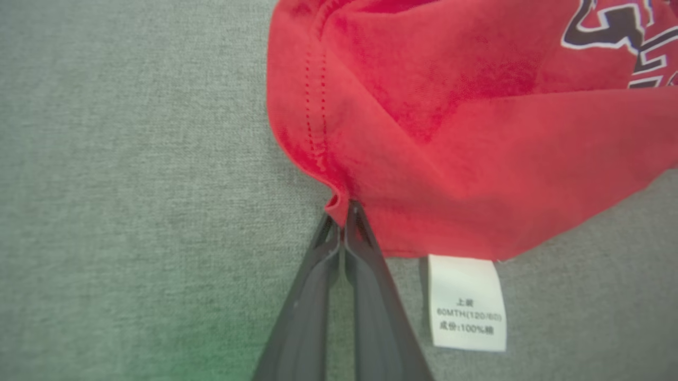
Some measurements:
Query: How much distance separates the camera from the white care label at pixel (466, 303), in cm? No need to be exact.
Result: 10cm
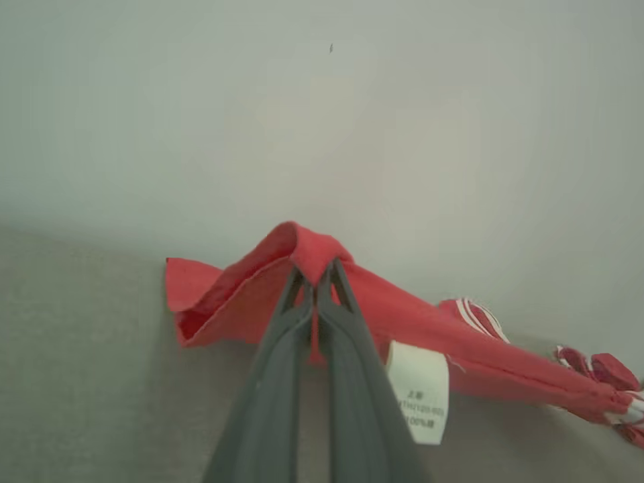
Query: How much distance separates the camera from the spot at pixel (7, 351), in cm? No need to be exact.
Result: 19cm
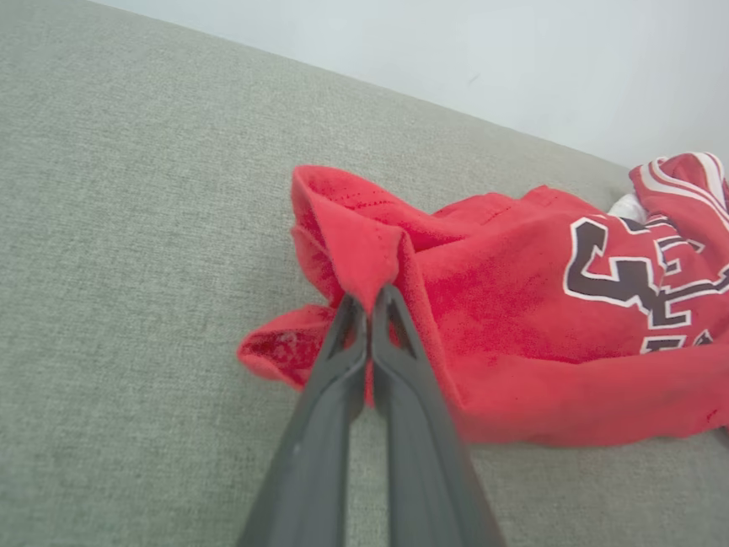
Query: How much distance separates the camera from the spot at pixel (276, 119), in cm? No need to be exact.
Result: 27cm
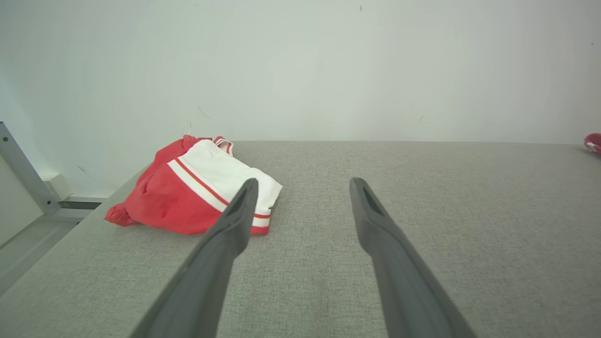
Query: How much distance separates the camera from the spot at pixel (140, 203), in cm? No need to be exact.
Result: 23cm
